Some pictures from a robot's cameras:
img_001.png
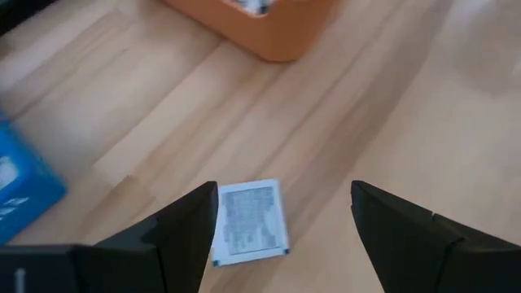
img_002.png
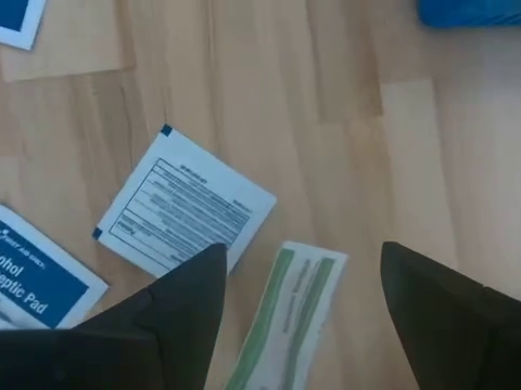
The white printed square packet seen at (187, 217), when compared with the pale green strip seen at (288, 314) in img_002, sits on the left.
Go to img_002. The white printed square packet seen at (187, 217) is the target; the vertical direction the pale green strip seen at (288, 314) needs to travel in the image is up.
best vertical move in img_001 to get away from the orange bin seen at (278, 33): down
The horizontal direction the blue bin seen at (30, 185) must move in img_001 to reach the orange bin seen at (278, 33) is right.
